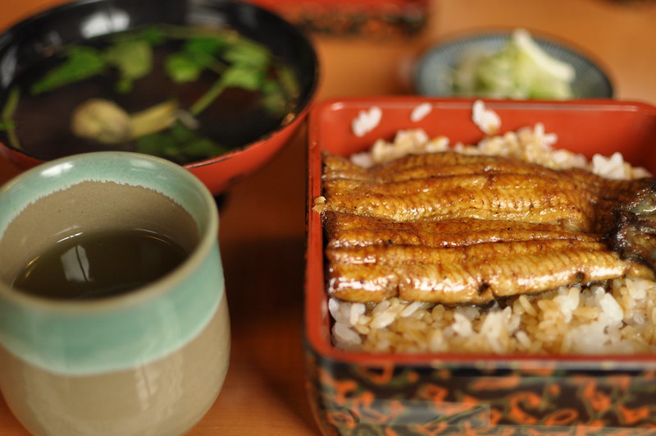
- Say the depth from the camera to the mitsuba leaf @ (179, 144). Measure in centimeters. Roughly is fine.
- 37 centimeters.
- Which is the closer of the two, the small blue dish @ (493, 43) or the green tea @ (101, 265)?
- The green tea.
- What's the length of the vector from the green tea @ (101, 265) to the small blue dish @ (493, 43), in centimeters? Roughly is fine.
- 28 centimeters.
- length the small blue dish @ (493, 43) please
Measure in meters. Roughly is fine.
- 0.10 meters.
